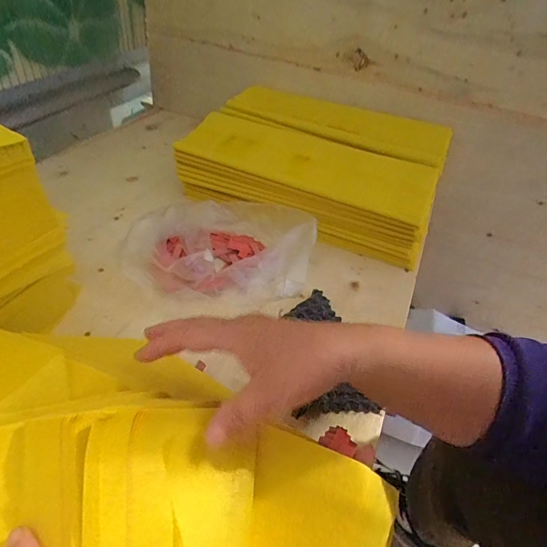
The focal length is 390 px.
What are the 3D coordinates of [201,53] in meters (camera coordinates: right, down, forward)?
(-0.147, -0.450, 0.797)

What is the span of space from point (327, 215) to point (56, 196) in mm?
404

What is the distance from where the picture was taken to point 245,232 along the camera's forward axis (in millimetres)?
543

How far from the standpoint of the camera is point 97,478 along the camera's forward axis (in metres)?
0.198

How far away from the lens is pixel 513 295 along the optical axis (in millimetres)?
822

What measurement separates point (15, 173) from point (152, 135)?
1.656ft

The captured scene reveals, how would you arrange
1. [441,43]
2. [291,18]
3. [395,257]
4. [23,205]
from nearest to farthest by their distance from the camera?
[23,205], [395,257], [441,43], [291,18]

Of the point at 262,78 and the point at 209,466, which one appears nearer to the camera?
the point at 209,466

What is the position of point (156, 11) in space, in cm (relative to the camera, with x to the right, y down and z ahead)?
(-23.1, -51.6, 76.8)

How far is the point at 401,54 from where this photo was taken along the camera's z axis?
0.632m

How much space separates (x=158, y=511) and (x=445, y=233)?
0.733m

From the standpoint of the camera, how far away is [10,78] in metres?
0.572

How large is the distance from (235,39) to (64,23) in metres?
0.290

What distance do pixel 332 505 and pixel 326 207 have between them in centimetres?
36.8

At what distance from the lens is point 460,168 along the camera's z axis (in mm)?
707

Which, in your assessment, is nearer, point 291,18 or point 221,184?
point 221,184

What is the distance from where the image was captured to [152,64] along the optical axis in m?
0.845

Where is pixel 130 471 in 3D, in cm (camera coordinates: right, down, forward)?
(-7.8, 10.7, 21.2)

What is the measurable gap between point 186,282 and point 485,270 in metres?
0.649

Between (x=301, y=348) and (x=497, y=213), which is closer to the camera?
(x=301, y=348)

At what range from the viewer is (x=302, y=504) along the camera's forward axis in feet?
0.858

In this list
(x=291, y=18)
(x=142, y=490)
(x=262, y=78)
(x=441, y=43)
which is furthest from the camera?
(x=262, y=78)

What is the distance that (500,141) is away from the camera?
65.9 cm
